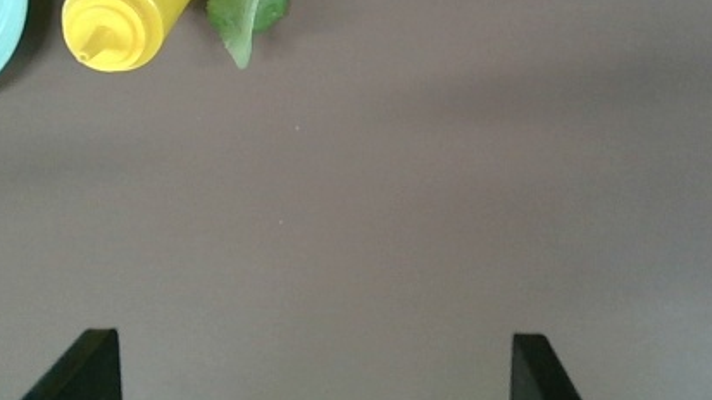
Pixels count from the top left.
### Determine whether the gripper fingers lie to the left or right of the yellow squeeze bottle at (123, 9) in image coordinates.
right

### Should the gripper move down or up in the image if it needs to close in on the yellow squeeze bottle?
up

### Is advancing the gripper 0.3 m enough to take its fingertips past the yellow squeeze bottle?
Yep

